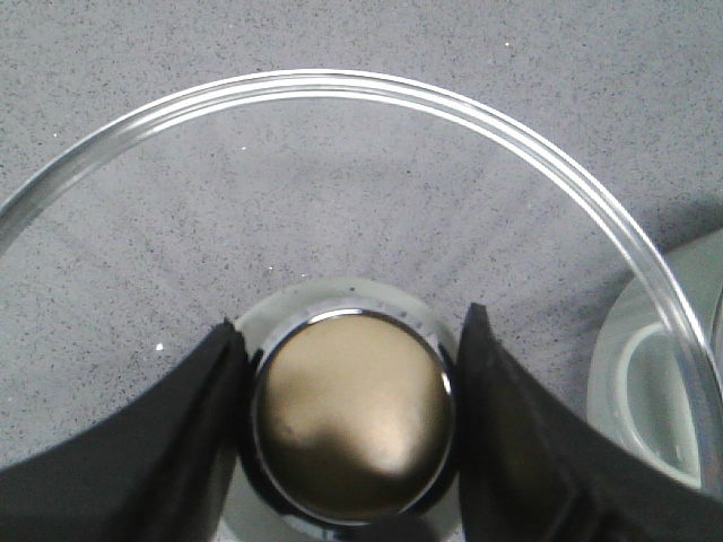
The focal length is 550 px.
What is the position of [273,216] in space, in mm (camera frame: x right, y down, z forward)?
(-63, -21, 393)

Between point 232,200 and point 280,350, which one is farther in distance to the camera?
point 232,200

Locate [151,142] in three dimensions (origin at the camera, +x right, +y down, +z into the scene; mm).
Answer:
(-154, -75, 407)

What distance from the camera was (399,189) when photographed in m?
0.406

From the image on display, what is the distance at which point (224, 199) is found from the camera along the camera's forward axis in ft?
1.297

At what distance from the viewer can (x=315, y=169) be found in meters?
0.408

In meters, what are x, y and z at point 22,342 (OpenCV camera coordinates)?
(-0.215, 0.061, 0.353)

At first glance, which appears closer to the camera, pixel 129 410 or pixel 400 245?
pixel 129 410

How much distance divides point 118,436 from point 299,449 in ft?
0.123

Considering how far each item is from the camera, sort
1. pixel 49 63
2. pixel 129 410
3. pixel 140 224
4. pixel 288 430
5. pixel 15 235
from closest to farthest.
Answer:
pixel 129 410
pixel 288 430
pixel 15 235
pixel 140 224
pixel 49 63

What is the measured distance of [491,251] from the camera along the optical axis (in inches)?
15.49

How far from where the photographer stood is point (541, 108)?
0.436 meters

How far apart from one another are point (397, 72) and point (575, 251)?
194 mm

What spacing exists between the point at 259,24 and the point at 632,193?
0.318m

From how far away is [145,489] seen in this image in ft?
0.215

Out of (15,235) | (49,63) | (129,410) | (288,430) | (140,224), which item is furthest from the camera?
(49,63)

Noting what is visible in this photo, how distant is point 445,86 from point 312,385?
0.374 m

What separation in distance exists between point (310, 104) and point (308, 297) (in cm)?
33.0

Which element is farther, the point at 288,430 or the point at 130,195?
the point at 130,195

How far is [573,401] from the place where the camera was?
361 millimetres

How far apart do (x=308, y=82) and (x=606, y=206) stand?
3.92 inches

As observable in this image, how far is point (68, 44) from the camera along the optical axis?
43.1 cm

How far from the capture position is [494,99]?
437 millimetres
